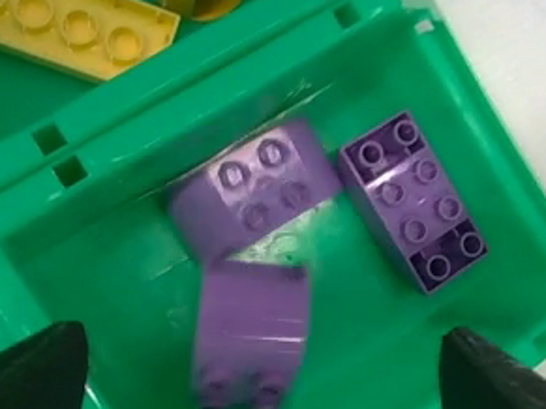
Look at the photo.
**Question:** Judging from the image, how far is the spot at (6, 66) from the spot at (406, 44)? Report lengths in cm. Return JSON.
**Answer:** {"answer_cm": 14.2}

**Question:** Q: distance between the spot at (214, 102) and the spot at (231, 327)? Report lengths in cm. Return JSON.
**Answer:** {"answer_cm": 6.8}

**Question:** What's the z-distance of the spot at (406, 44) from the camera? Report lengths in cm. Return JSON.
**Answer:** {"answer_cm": 26.0}

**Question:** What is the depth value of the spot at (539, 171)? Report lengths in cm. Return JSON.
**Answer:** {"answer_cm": 30.3}

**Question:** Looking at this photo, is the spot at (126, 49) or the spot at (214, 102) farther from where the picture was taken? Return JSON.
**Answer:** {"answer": "spot at (126, 49)"}

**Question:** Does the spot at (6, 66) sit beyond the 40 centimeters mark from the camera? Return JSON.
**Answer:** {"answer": false}

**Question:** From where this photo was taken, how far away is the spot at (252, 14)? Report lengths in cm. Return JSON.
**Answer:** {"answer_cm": 20.5}

